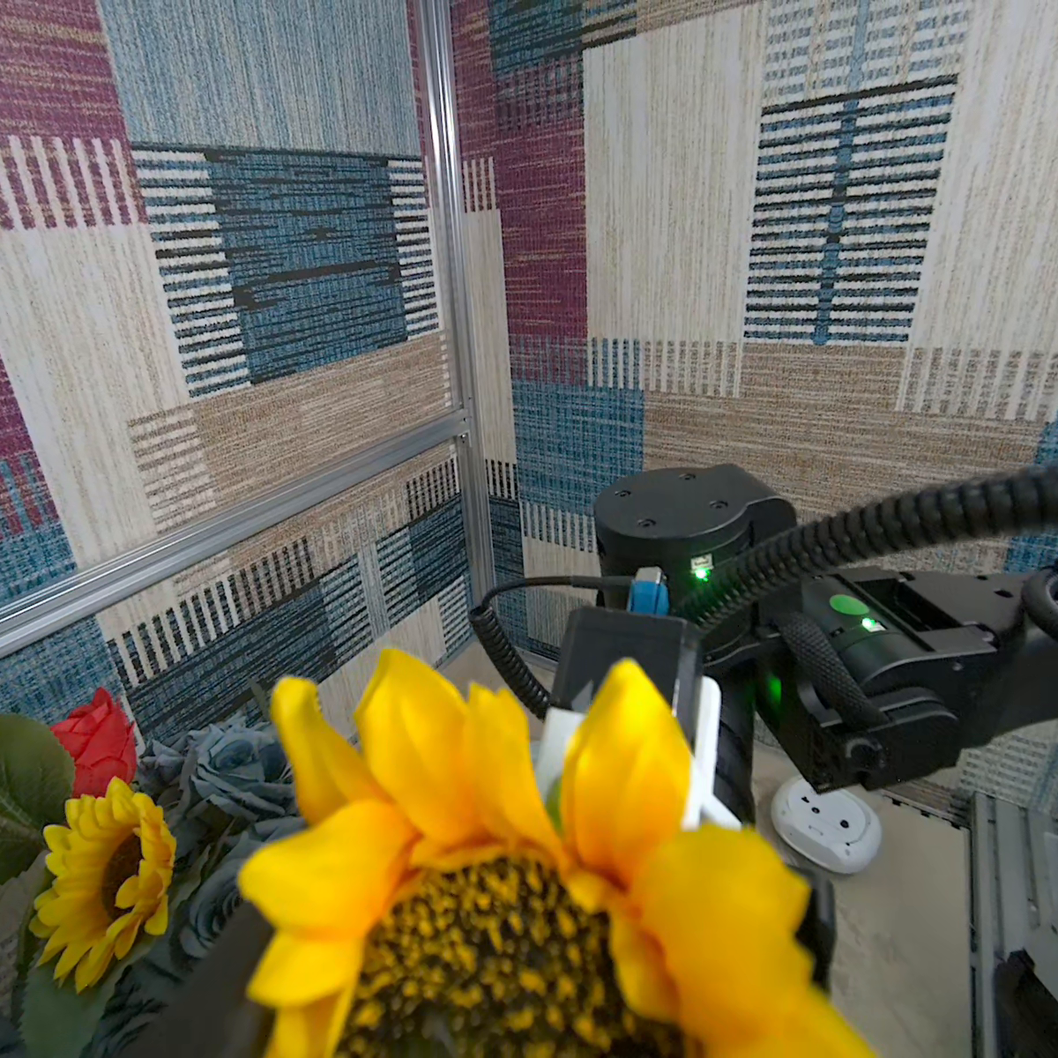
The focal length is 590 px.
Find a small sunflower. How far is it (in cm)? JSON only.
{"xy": [112, 850], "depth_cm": 27.6}
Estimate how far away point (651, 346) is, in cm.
74.3
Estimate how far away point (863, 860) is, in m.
0.622
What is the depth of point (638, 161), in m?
0.669
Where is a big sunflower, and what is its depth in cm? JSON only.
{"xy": [471, 931], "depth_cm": 6.6}
